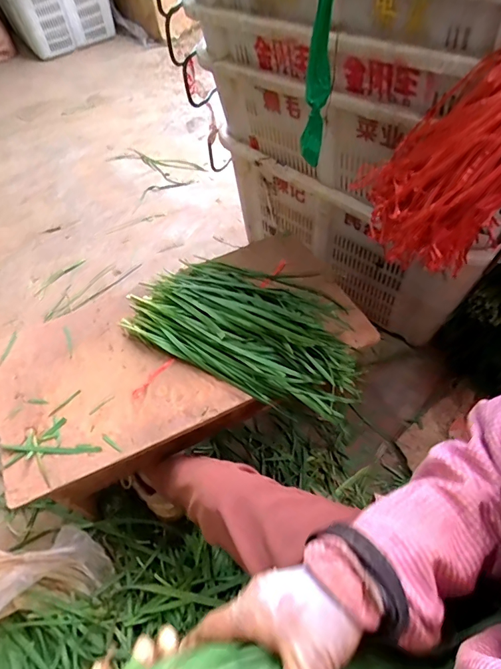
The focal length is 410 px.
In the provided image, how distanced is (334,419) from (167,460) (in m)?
0.289

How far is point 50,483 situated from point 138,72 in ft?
5.273

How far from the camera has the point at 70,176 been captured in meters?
1.308

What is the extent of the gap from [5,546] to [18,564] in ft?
0.418

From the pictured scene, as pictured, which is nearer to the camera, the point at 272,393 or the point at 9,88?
the point at 272,393

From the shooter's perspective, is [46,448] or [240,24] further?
[240,24]

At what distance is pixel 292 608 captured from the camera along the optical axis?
0.263 meters

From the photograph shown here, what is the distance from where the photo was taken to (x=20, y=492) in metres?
0.535

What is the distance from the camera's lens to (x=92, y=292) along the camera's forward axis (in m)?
1.071

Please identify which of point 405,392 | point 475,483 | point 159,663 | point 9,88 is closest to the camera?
point 159,663

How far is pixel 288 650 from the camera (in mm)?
253

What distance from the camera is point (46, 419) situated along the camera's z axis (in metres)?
0.594

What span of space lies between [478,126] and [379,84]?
0.170 m

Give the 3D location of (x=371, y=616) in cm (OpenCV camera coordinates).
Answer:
(7.5, 17.5, 25.3)

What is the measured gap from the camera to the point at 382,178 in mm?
562

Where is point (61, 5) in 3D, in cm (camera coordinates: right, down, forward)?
(-70.5, -122.5, 152.4)

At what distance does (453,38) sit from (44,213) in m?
1.134

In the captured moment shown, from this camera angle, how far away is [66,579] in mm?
675

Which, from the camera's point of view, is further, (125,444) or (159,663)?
(125,444)

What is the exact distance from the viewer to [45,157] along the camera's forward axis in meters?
1.369

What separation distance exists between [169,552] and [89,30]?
1.900 meters

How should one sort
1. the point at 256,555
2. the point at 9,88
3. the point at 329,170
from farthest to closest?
the point at 9,88, the point at 329,170, the point at 256,555

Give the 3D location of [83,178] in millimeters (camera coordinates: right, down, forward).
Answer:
(-533, -497, 1303)
